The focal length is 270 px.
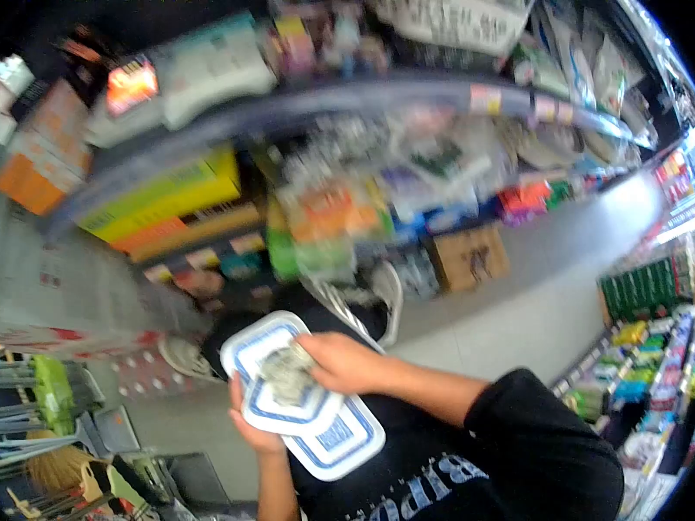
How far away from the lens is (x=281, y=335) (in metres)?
0.411

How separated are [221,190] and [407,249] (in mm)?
679

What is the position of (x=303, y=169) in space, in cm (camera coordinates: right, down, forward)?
(-7.2, -15.0, 41.9)

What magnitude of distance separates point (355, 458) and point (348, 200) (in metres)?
0.470

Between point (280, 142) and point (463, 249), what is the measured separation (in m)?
0.794

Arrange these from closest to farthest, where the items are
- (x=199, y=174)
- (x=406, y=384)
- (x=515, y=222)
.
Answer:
(x=406, y=384) → (x=199, y=174) → (x=515, y=222)

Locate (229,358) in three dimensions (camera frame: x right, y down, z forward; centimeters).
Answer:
(-18.5, 15.4, 37.0)

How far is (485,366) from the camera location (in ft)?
3.784

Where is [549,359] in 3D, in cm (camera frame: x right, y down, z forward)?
(138.2, 64.4, 132.5)

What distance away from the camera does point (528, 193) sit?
0.950 meters

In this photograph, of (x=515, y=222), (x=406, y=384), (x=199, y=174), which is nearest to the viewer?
(x=406, y=384)

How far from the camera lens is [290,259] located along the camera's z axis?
0.496 m

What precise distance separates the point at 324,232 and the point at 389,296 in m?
0.418

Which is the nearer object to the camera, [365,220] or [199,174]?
[199,174]

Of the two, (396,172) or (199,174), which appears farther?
(396,172)

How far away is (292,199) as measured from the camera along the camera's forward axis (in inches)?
18.00

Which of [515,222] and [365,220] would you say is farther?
[515,222]

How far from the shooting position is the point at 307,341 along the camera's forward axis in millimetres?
345

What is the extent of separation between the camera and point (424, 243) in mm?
945

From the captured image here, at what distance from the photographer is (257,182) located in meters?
0.492

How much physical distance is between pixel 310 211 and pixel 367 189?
0.139 m

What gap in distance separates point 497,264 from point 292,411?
0.953 meters

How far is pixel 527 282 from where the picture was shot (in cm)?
113.6
